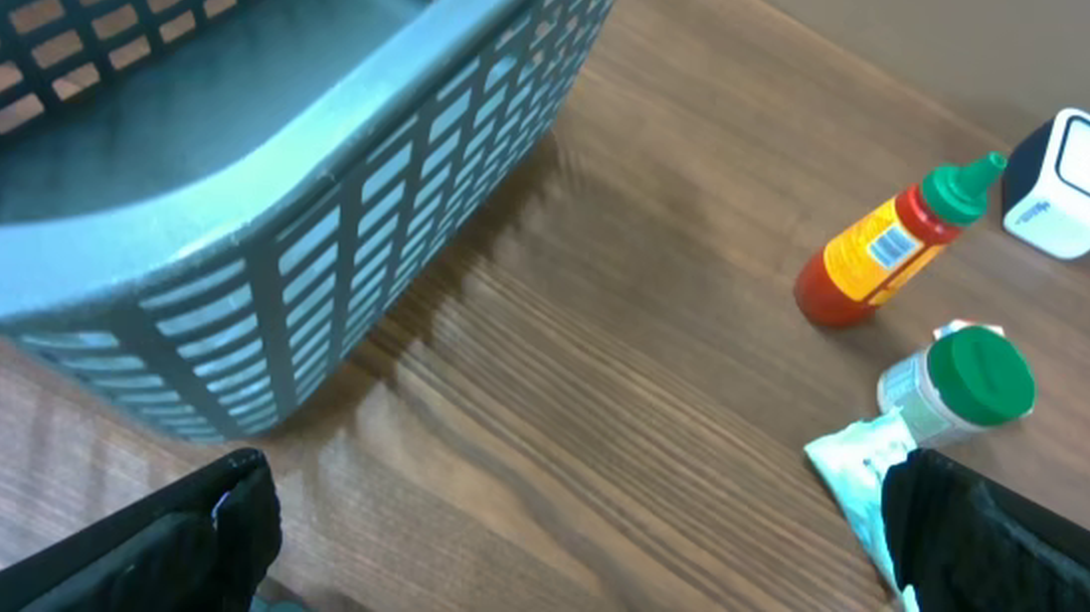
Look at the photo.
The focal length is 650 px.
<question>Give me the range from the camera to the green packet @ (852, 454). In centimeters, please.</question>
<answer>~43.3 centimeters.</answer>
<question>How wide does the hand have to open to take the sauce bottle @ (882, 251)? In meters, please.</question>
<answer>~0.050 meters.</answer>
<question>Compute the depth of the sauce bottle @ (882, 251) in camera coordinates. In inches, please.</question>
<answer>~17.2 inches.</answer>
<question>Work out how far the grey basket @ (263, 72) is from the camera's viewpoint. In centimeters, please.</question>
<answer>~45.4 centimeters.</answer>
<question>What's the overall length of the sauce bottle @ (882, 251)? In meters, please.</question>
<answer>~0.176 meters.</answer>
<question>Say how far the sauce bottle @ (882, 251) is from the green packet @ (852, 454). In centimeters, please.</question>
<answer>~13.8 centimeters.</answer>
